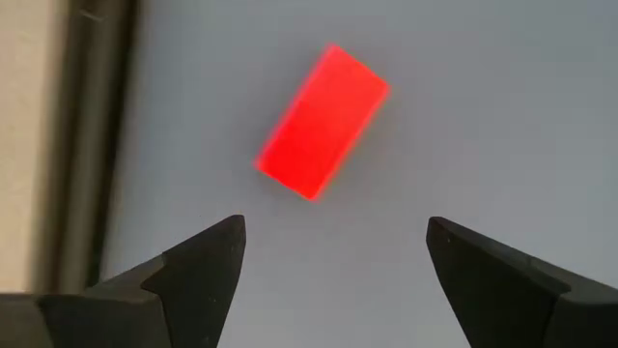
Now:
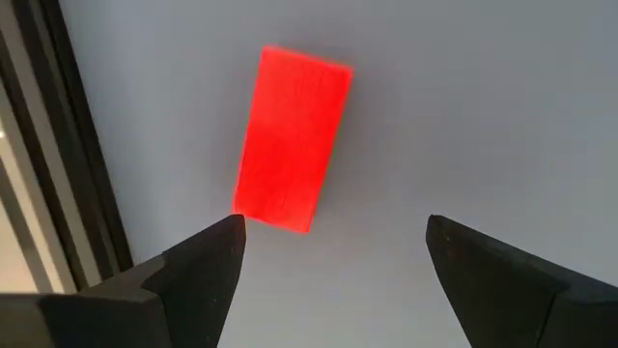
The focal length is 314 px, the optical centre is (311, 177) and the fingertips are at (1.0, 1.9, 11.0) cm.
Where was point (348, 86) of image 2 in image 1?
[383, 95]
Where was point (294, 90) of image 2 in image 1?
[340, 87]
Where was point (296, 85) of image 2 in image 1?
[343, 84]
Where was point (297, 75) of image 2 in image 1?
[346, 76]
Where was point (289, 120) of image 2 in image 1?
[327, 111]
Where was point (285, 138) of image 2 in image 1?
[319, 123]
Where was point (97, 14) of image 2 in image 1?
out of view
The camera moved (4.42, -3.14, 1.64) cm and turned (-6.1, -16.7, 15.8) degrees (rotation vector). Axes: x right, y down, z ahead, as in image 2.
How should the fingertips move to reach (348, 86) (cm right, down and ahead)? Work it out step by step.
Same point in image 1: (383, 95)
Lens distortion: small
With the camera's turn undone = (383, 95) rotated by (6.1, 16.7, -15.8) degrees = (458, 14)
Disparity in x = 458 − 348 = 110 px
Pixels from centre = 458 − 311 = 147 px
Depth = (focal length × move right − pixels from centre × move ahead) ÷ disparity = (314 × 4.42 − 147 × 1.64) ÷ 110 = (1387.88 − 241.08) ÷ 110 = 1146.8 ÷ 110 = 10.4 cm
Right of the camera = (x − centre x) × depth ÷ focal length = (348 − 311) × 10.4 ÷ 314 = 1.2 cm
Down from the camera = (y − centre y) × depth ÷ focal length = (86 − 177) × 10.4 ÷ 314 = -3.0 cm
From the fingertips = (right, down, depth) − fingertips = (1.2, -3.0, 10.4) − (1.0, 1.9, 11.0) = (0.2, -4.9, -0.6) cm
Between the fingers? no
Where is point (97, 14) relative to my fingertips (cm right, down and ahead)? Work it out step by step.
Same point in image 1: out of view, so can't triangulate
Depth by eye ≈ 11.8 cm
Right of the camera ≈ -8.2 cm
Down from the camera ≈ -6.2 cm
From the fingertips = (right, down, depth) − fingertips = (-8.2, -6.2, 11.8) − (1.0, 1.9, 11.0) = (-9.2, -8.1, 0.8) cm
Between the fingers? no
